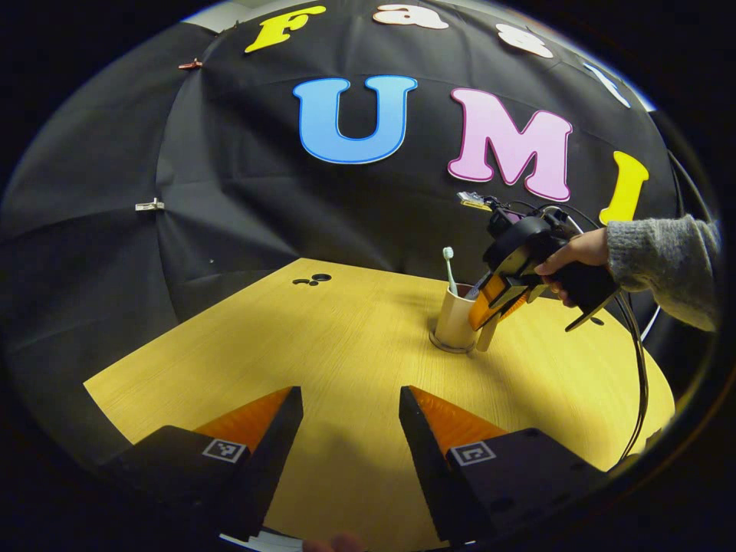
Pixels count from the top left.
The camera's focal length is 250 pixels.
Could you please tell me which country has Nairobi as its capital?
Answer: Kenya
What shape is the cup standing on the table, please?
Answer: The cup is roughly cylindrical.
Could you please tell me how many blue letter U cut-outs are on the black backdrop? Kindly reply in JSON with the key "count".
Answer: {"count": 1}
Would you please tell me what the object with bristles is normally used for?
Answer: It is normally used for cleaning teeth.
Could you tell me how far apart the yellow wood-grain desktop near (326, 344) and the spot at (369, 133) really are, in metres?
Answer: approximately 0.560m
